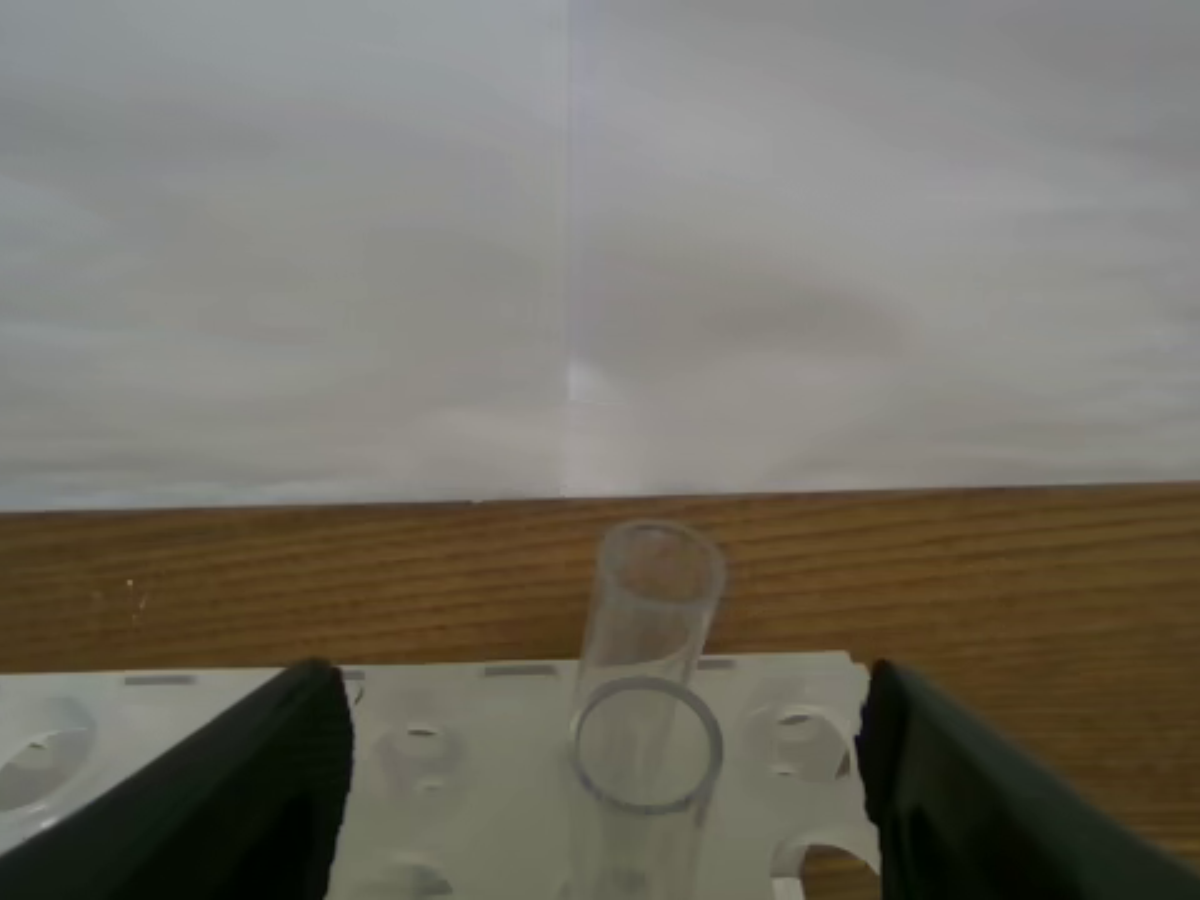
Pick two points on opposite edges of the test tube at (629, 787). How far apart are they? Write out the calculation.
Real size ≈ 2.2 cm
Edges: (572, 786), (712, 789)
Size in the image = √((712 − 572)² + (789 − 786)²) = 140 px
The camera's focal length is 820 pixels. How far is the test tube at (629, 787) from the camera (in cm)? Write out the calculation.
Distance = focal length × real size / size in the image = 820 × 2.2 / 140 = 12.9 cm
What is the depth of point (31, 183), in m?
0.240
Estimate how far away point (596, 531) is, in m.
0.308
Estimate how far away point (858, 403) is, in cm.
30.6
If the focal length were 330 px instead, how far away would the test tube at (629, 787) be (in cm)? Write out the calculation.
Distance = focal length × real size / size in the image = 330 × 2.2 / 140 = 5.2 cm
